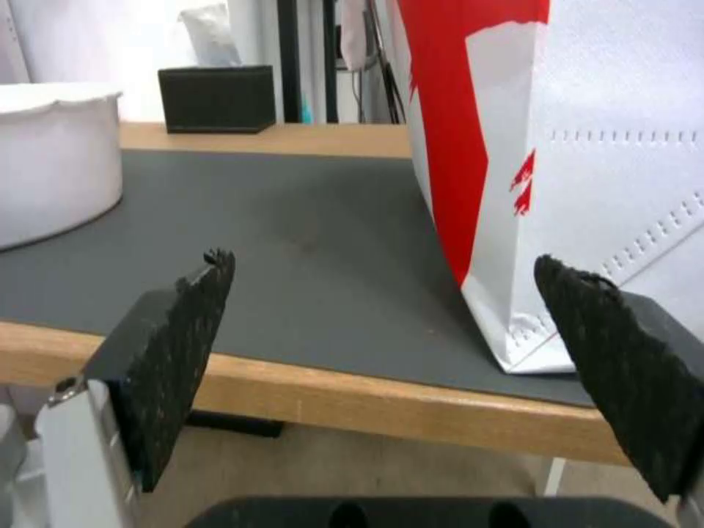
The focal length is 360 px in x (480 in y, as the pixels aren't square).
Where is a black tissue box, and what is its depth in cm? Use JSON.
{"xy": [204, 100], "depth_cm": 71.5}
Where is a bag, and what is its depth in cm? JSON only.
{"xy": [556, 112], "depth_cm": 16.5}
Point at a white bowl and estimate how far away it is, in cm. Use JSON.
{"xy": [59, 129], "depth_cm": 30.9}
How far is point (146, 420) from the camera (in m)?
0.075
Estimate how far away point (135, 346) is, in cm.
7.7
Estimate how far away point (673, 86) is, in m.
0.159
